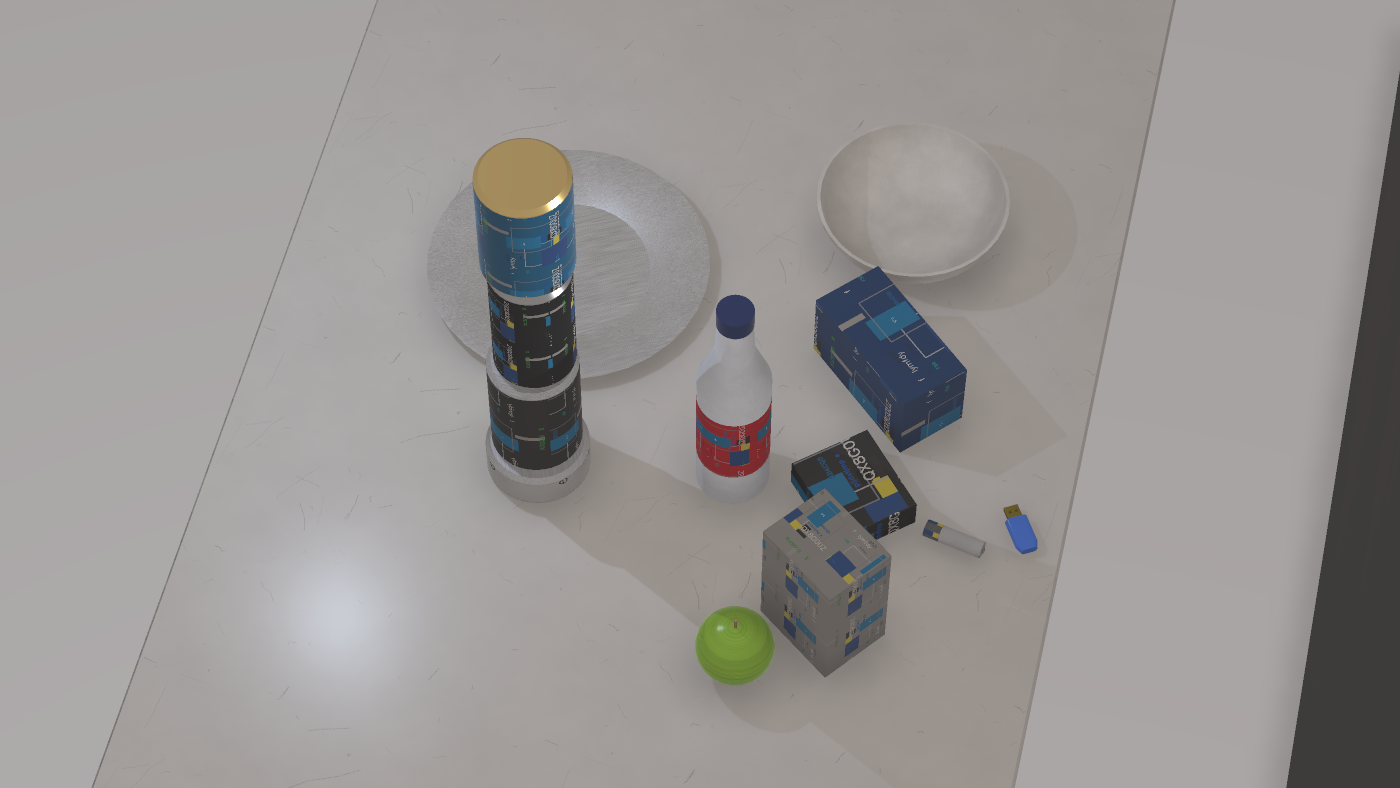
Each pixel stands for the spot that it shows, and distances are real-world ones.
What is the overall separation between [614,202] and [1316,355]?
116.9 centimetres

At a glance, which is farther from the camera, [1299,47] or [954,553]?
[1299,47]

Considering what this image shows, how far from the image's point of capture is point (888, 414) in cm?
299.3

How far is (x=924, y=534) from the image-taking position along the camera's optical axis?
116.50 inches

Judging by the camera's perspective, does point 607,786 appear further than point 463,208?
No

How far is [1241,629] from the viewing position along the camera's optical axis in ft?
12.594

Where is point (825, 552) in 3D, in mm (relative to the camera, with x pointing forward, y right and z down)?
(2816, 96, 122)

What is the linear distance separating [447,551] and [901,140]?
0.546 metres

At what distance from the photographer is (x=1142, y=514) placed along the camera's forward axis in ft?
12.852

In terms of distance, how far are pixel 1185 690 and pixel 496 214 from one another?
1.362m

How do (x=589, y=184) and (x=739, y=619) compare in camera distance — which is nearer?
(x=739, y=619)

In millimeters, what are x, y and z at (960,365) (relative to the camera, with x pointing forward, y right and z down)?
(2974, 211, -23)

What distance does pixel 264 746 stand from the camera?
2.859m

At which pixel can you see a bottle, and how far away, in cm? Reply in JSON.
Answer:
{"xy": [733, 408], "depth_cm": 286.9}

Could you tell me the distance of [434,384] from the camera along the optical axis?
3049 mm

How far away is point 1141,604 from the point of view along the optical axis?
12.649ft

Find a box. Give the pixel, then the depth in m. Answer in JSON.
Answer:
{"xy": [889, 358], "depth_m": 2.978}

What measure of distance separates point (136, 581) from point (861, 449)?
3.798 feet

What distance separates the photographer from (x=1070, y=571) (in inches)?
152.66
